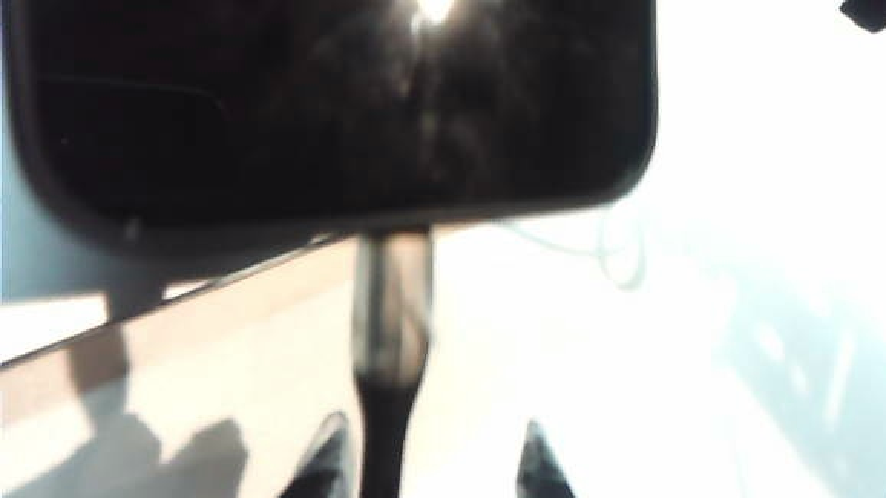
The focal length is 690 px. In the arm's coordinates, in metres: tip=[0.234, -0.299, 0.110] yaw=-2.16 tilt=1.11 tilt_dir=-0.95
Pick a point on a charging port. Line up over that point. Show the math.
Charging port: at (393, 221)
Spot straight below the gripper: (245, 482)
Gap right in the image: about -0.019 m (measured in the arm's xy plane; from this camera angle, the point appears right of the landing spot)
Gap up in the image: about 0.022 m
Image right, in the arm's axes = (cos(yaw), sin(yaw)) = (cos(-2.16), sin(-2.16)) = (-0.556, -0.831)
Image up, in the arm's axes = (-sin(yaw), cos(yaw)) = (0.831, -0.556)
Move = gap right * image right + gap up * image up = -0.019 * (-0.556, -0.831) + 0.022 * (0.831, -0.556) = (0.029, 0.004) m
Goal = tip + move = (0.234, -0.299) + (0.029, 0.004) = (0.263, -0.295) m
Length of the move = sqrt(0.029^2 + 0.004^2) = 0.029 m
Lined up before the move (within 0.02 m)? 0.029 >= 0.02, so no
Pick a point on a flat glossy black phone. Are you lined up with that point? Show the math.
Flat glossy black phone: at (339, 2)
Spot straight below the gripper: (245, 482)
Gap right in the image: about -0.032 m (measured in the arm's xy plane; from this camera angle, the point appears right of the landing spot)
Gap up in the image: about 0.041 m
Image right, in the arm's axes = (cos(yaw), sin(yaw)) = (cos(-2.16), sin(-2.16)) = (-0.556, -0.831)
Image up, in the arm's axes = (-sin(yaw), cos(yaw)) = (0.831, -0.556)
Move = gap right * image right + gap up * image up = -0.032 * (-0.556, -0.831) + 0.041 * (0.831, -0.556) = (0.052, 0.004) m
Goal = tip + move = (0.234, -0.299) + (0.052, 0.004) = (0.286, -0.295) m
Length of the move = sqrt(0.052^2 + 0.004^2) = 0.052 m
Lined up (within 0.02 m)? 0.052 >= 0.02, so no
